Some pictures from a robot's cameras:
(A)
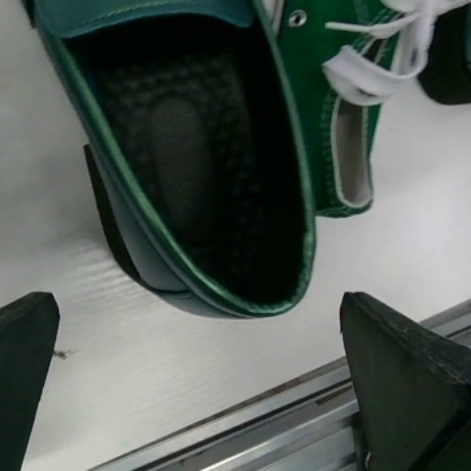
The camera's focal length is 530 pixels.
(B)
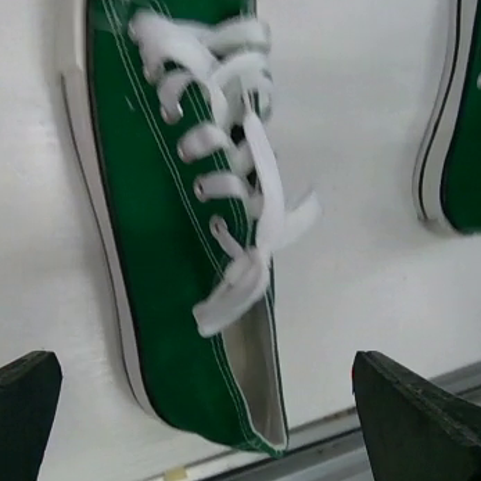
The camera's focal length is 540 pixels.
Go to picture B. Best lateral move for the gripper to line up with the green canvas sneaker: left.
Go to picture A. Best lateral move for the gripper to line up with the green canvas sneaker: right.
